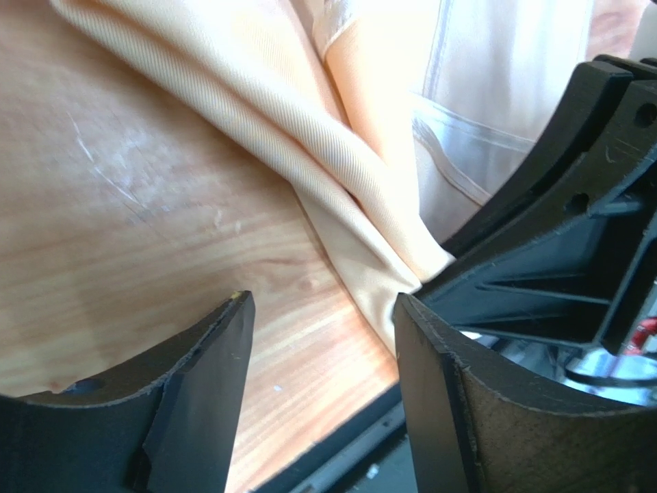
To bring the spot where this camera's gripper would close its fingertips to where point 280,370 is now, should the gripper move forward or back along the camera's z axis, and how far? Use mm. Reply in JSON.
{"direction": "forward", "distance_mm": 23}

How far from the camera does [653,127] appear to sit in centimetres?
13.5

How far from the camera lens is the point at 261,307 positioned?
0.160 m

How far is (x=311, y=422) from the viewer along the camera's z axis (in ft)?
0.620

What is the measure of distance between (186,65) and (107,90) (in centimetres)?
2.1

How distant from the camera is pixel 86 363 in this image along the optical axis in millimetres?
122

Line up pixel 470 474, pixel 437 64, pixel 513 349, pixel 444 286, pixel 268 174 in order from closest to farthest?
pixel 470 474 < pixel 268 174 < pixel 444 286 < pixel 437 64 < pixel 513 349

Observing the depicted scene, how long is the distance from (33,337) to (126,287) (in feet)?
0.084

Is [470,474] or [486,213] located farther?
[486,213]

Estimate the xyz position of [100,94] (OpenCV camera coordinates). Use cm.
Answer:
(-5.8, -3.9, 11.2)

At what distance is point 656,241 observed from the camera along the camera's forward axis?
15.4 centimetres

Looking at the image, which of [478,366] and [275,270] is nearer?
[478,366]

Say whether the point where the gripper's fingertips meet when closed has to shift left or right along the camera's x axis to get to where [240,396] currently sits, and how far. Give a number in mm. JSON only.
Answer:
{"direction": "left", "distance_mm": 24}

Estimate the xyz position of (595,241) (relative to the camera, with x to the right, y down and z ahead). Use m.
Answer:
(0.102, -0.002, 0.170)

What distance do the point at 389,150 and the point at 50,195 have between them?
0.106 metres

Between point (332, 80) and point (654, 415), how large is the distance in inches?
5.60

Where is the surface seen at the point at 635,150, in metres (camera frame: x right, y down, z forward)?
(0.096, -0.030, 0.139)

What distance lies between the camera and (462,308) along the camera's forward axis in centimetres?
18.2

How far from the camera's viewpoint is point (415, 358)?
0.115 m

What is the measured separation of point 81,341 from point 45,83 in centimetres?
6.7

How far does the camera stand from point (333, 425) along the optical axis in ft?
0.654

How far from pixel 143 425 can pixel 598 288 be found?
173 millimetres

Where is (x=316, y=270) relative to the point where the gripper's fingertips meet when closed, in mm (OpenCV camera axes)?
(-3, -11, 25)

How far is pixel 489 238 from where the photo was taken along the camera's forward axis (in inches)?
6.80

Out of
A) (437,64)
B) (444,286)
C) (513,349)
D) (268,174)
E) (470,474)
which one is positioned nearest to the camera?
(470,474)

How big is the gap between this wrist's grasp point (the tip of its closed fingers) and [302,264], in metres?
0.026

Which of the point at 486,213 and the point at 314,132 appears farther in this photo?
the point at 486,213
